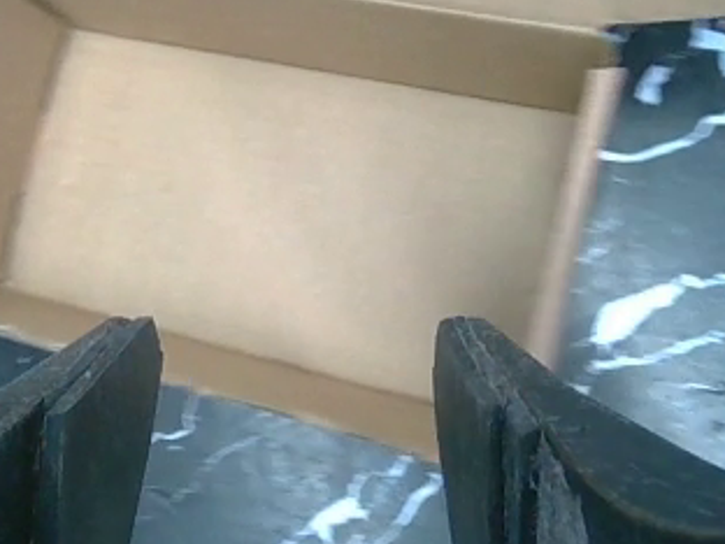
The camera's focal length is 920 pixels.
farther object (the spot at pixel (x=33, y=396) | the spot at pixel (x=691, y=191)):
the spot at pixel (x=691, y=191)
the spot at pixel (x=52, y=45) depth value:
29cm
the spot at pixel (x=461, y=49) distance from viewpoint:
23cm
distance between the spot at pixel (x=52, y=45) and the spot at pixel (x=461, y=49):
14cm
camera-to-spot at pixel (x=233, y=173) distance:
28cm
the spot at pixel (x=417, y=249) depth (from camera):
27cm
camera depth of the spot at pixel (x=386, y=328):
27cm
